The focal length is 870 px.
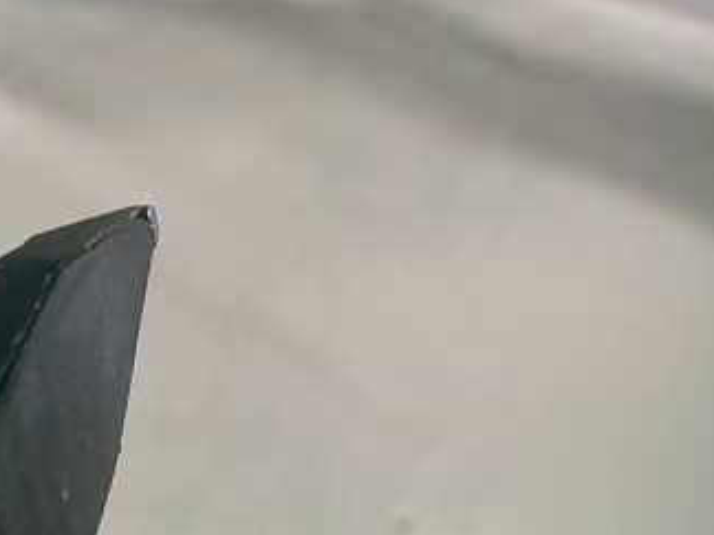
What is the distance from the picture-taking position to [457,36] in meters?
0.383

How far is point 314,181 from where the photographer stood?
0.304 m

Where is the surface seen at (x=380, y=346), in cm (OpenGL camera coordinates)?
(0.7, -2.3, -26.0)

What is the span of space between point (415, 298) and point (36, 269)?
20.3 centimetres

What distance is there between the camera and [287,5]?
0.378m

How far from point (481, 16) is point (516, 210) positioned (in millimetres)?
131

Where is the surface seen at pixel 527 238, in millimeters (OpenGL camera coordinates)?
(59, 10, -301)

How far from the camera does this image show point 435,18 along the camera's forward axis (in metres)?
0.390

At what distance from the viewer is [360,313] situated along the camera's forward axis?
26.8cm

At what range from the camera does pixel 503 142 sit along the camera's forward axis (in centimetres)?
33.6

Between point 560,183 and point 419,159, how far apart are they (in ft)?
0.177

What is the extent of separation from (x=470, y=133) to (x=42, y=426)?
0.282 m

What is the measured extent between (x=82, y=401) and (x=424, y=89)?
11.36 inches

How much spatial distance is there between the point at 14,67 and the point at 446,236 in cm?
17.3

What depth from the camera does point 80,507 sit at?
0.081 metres

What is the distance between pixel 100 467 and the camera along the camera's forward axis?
87 millimetres

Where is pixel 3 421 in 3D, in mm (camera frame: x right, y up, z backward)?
(-26, -11, -66)

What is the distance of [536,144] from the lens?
0.339 metres
